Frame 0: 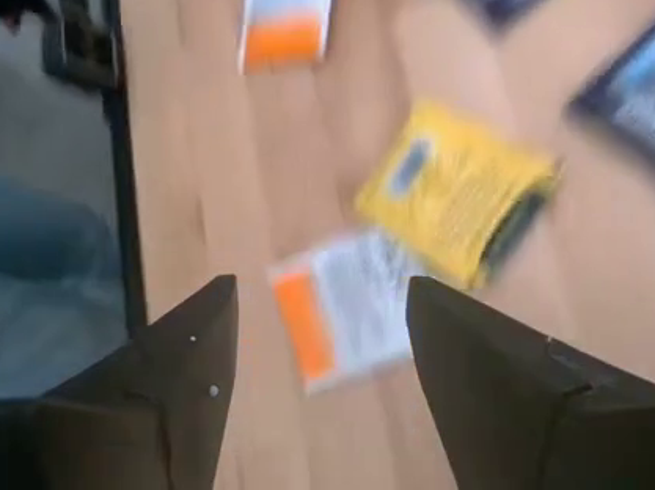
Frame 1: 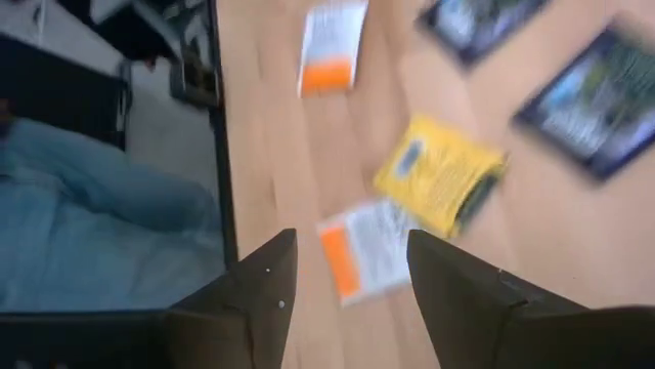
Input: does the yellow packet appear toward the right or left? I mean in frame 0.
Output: right
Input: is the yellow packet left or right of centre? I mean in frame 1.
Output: right
